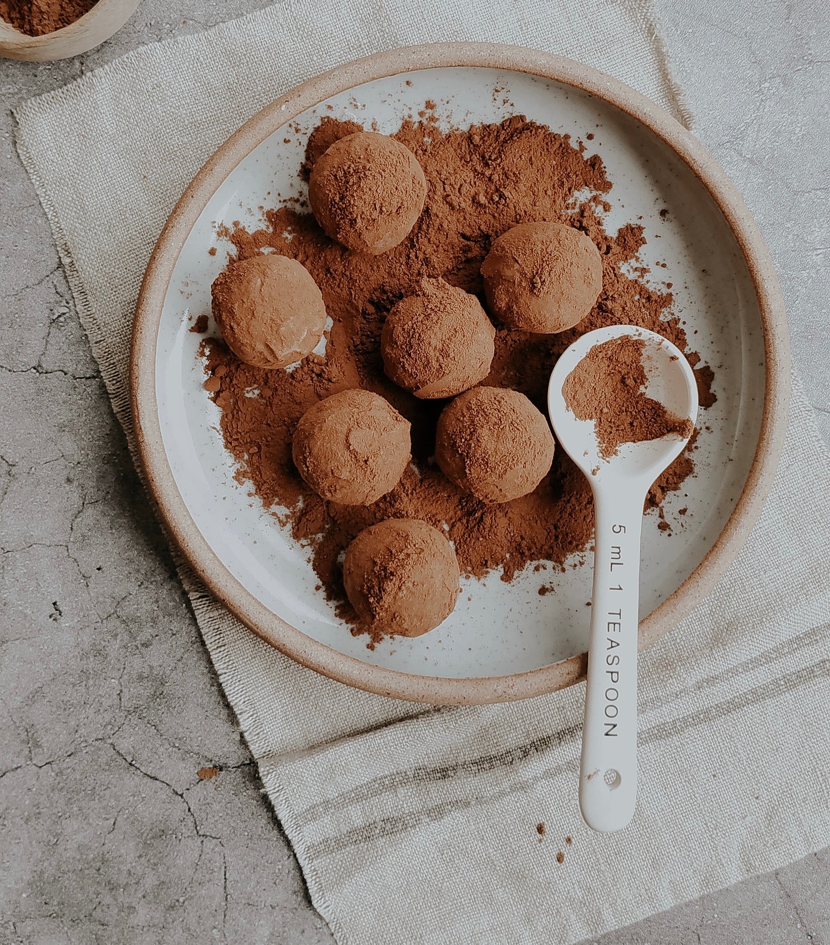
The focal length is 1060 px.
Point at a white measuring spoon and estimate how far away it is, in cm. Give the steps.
Position in the image: (616, 567)
Edge pixels: (604, 828), (631, 325)
Size in the image = sqrt((631 - 604)^2 + (828 - 325)^2) = 504 px
Actual size: about 12.9 cm
Depth = focal length * actual size / size in the image = 1060 * 12.9 / 504 = 27.1 cm
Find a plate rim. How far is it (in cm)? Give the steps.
Position in the image: (162, 279)
Edge pixels: (196, 572), (716, 161)
Size in the image = sqrt((716 - 196)^2 + (572 - 161)^2) = 663 px
Actual size: about 16.9 cm
Depth = focal length * actual size / size in the image = 1060 * 16.9 / 663 = 27.0 cm
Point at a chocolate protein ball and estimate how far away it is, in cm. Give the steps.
Position in the image: (494, 443)
Edge pixels: (440, 414), (545, 474)
Size in the image = sqrt((545 - 440)^2 + (474 - 414)^2) = 121 px
Actual size: about 3.0 cm
Depth = focal length * actual size / size in the image = 1060 * 3.0 / 121 = 26.3 cm
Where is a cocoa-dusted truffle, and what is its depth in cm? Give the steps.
Position in the image: (542, 277)
Edge pixels: (484, 284), (601, 269)
Size in the image = sqrt((601 - 484)^2 + (284 - 269)^2) = 118 px
Actual size: about 2.9 cm
Depth = focal length * actual size / size in the image = 1060 * 2.9 / 118 = 26.1 cm
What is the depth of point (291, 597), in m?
0.280
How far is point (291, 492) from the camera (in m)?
0.278
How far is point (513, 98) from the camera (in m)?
0.281
